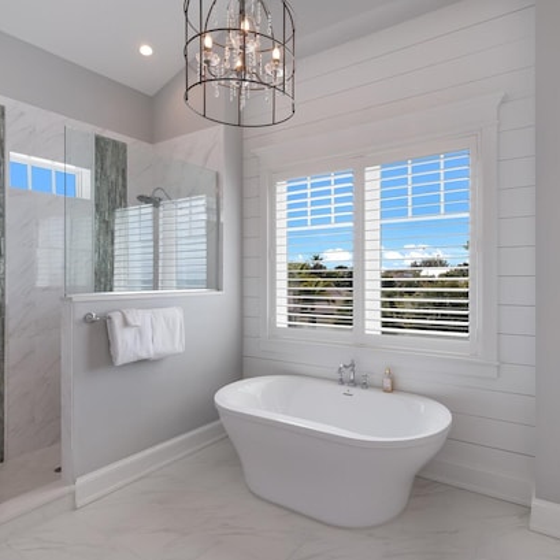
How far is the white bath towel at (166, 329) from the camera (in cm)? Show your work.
Edge pixels: (166, 307), (168, 356)
Actual size ~ 32.0 cm
Size in pixels = sqrt((168 - 166)**2 + (356 - 307)**2) = 49 px
Focal length ~ 420 px
Distance = focal length * actual size / size in pixels = 420 * 32.0 / 49 = 274.3 cm
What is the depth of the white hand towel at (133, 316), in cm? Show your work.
Edge pixels: (123, 318), (150, 317)
Actual size ~ 16.4 cm
Size in pixels = sqrt((150 - 123)**2 + (318 - 317)**2) = 27 px
Distance = focal length * actual size / size in pixels = 420 * 16.4 / 27 = 255.1 cm
